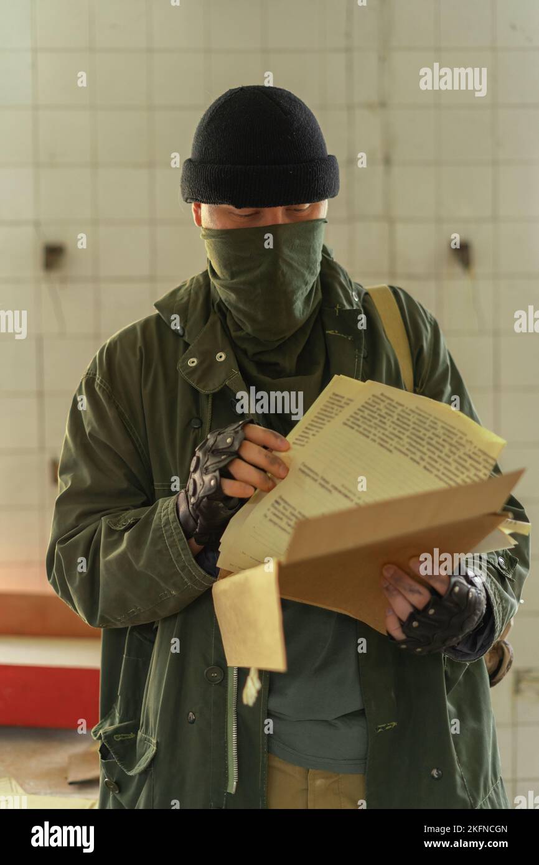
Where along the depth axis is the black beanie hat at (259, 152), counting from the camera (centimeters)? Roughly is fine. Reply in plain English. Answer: In this image, the depth of the black beanie hat at (259, 152) is roughly 172 centimeters.
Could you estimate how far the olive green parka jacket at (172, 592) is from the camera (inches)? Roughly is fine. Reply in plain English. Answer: The camera sees the olive green parka jacket at (172, 592) at a depth of 65 inches.
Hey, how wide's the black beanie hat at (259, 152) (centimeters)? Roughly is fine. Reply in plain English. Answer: The estimated width of the black beanie hat at (259, 152) is 20 centimeters.
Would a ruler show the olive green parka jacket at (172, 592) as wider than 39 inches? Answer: no
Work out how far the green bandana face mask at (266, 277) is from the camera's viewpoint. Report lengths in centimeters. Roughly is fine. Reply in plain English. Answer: Measured from the camera, the green bandana face mask at (266, 277) is 177 centimeters away.
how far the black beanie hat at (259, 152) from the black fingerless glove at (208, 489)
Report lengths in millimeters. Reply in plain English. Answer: The black fingerless glove at (208, 489) lies at a distance from the black beanie hat at (259, 152) of about 483 millimeters.
